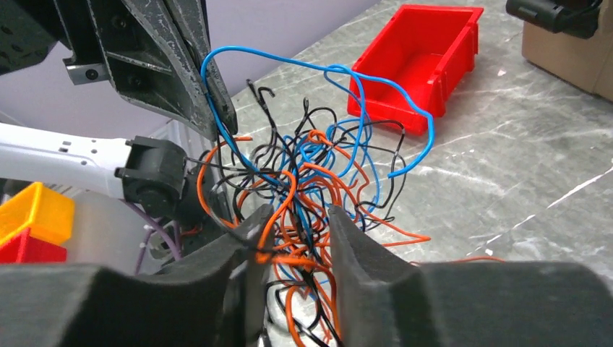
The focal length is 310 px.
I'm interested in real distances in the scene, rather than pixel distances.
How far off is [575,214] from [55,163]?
21.93 inches

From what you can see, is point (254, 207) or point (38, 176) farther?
point (254, 207)

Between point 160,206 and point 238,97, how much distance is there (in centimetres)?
32.1

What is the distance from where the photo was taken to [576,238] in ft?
0.97

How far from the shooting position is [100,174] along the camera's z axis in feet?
1.21

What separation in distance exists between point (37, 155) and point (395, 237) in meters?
0.42

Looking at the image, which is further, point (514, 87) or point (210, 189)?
point (210, 189)

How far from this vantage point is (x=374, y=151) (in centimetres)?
44.2

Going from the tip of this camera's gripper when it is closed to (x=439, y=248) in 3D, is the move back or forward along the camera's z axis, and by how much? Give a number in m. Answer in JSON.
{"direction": "forward", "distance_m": 0.189}

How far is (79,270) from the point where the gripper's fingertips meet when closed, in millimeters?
110

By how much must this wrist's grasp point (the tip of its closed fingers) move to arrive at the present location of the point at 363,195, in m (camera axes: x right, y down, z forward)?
(0.074, 0.012, 0.262)

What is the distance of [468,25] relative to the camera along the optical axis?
0.39 meters

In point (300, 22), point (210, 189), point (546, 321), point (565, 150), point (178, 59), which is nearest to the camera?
point (546, 321)

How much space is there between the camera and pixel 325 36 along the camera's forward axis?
2.119 feet

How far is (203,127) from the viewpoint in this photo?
0.471 feet

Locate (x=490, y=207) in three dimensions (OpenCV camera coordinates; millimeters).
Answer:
(195, 38, 341)

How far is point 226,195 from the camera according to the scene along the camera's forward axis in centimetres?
50.3

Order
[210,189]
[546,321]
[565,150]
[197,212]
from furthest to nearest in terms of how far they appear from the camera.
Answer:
[210,189]
[197,212]
[565,150]
[546,321]

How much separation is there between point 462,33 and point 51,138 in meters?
0.51

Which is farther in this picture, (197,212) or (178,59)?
(197,212)

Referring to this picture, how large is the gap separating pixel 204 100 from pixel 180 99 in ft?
0.08

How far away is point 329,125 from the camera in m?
0.50

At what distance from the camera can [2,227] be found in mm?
615

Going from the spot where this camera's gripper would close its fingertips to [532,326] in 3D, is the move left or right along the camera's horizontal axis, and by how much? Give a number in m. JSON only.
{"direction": "right", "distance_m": 0.028}

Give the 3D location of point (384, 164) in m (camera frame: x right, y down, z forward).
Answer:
(0.097, -0.010, 0.424)

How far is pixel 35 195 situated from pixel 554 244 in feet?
2.69

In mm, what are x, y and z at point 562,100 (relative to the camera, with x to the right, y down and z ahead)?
(302, -86, 373)
